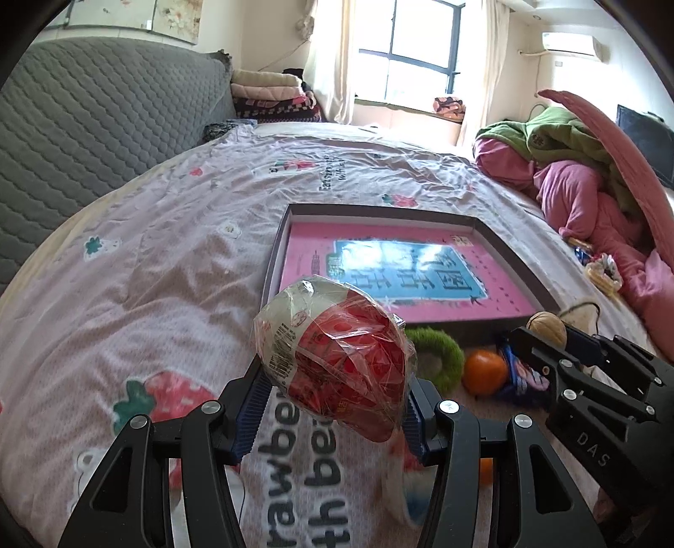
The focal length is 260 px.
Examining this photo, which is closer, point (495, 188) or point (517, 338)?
point (517, 338)

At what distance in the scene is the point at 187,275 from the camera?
25.3cm

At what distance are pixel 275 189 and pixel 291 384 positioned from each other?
1.397ft

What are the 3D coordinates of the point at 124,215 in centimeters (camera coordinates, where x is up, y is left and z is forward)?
(13.6, 38.3, 34.9)

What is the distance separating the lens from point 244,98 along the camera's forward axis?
138.6 cm

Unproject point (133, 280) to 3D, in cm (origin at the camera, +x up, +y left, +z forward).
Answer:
(1.0, 23.4, 23.9)

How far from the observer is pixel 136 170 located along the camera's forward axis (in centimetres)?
58.5

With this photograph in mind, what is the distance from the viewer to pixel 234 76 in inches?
49.41

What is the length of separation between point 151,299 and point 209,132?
1.182m

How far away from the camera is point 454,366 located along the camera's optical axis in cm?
16.0

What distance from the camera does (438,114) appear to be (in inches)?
88.85

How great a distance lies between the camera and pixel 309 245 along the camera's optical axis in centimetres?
32.1

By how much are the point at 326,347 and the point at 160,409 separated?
14.4 centimetres

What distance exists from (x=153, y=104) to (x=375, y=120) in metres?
2.393

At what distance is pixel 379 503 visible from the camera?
11.5 cm

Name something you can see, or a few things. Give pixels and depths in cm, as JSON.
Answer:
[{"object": "walnut", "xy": [546, 329], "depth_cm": 11.8}, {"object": "dark shallow box", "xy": [276, 257], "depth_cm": 26.0}]

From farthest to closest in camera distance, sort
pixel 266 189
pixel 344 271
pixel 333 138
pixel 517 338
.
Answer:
1. pixel 333 138
2. pixel 266 189
3. pixel 344 271
4. pixel 517 338

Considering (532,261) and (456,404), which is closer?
(456,404)
